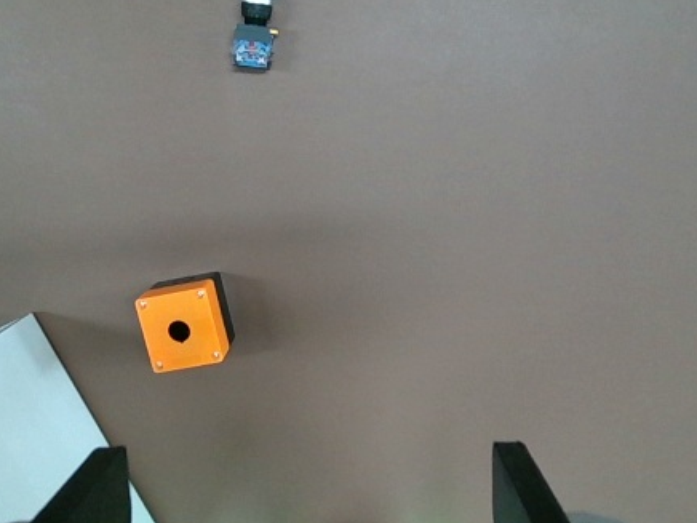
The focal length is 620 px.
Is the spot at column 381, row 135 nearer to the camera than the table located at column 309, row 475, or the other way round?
the spot at column 381, row 135

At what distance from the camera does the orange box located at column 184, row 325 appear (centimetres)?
approx. 62 centimetres

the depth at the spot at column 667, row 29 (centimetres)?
approx. 58 centimetres

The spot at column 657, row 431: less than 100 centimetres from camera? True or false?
true

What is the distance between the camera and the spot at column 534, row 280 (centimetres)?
approx. 65 centimetres

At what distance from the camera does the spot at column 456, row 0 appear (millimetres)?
approx. 582 millimetres

